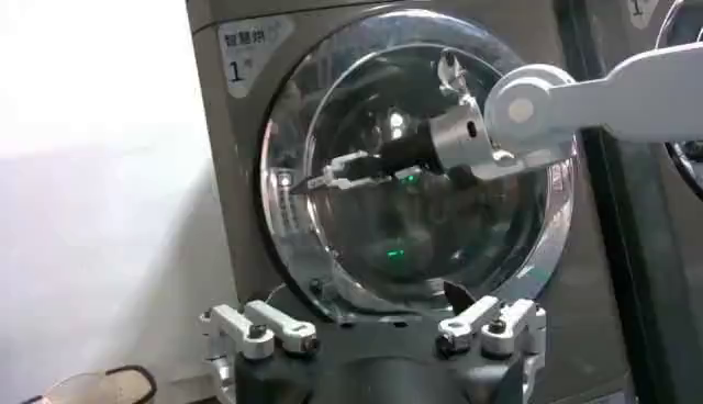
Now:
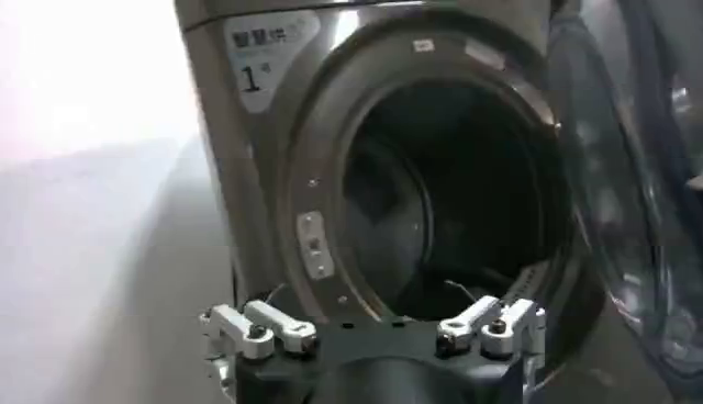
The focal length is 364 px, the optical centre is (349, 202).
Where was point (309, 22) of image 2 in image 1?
[284, 25]
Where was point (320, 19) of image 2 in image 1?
[293, 22]
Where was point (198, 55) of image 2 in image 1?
[199, 52]
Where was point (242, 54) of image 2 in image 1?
[230, 51]
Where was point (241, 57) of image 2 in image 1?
[229, 54]
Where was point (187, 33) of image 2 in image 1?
[194, 35]
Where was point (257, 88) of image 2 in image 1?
[240, 78]
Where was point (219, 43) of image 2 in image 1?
[214, 42]
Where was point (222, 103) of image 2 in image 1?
[215, 91]
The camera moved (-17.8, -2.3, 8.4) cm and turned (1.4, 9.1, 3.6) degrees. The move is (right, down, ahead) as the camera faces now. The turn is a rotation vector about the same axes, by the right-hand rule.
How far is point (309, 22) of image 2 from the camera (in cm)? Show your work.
Match in image 1: (284, 25)
Lens distortion: small
With the camera's turn undone = (284, 25) rotated by (-1.4, -9.1, -3.6) degrees = (212, 35)
Disparity in x = 212 − 309 = -97 px
Pixels from centre = 212 − 349 = -137 px
Depth = (focal length × move right − pixels from centre × move ahead) / disparity = (364 × (-17.8) − (-137) × 8.4) / (-97) = (-6479.2 − (-1150.8)) / (-97) = -5328.4 / (-97) = 54.9 cm
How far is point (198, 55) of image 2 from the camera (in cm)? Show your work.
Match in image 1: (199, 52)
Lens distortion: small
With the camera's turn undone = (199, 52) rotated by (-1.4, -9.1, -3.6) degrees = (118, 62)
Disparity in x = 118 − 198 = -80 px
Pixels from centre = 118 − 349 = -231 px
Depth = (focal length × move right − pixels from centre × move ahead) / disparity = (364 × (-17.8) − (-231) × 8.4) / (-80) = (-6479.2 − (-1940.4)) / (-80) = -4538.8 / (-80) = 56.7 cm
